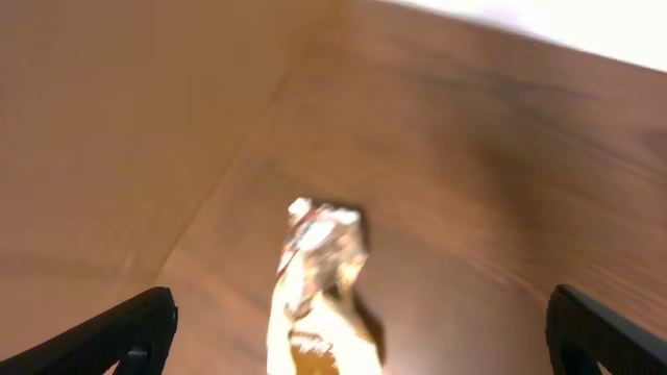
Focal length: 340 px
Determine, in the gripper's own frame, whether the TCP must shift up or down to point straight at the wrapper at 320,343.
In gripper coordinates, pointing straight at the wrapper at 320,343 requires the gripper to move down.
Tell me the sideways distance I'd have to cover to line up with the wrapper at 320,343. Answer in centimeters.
Roughly 1.8cm to the left for the wrapper at 320,343.
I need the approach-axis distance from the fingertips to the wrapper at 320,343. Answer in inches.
Still 8.2in.
